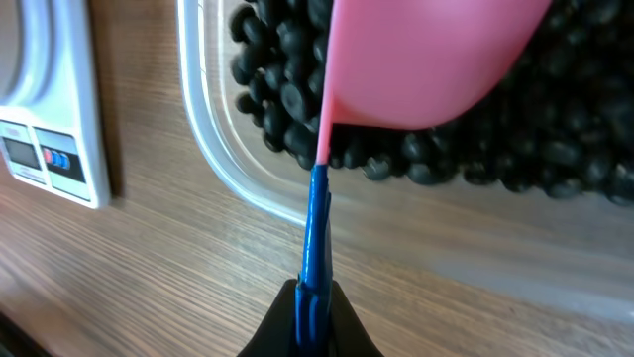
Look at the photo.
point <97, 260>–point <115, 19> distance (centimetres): 22
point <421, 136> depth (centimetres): 10
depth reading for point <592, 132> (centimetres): 9
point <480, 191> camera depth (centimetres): 13
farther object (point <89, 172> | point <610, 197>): point <89, 172>
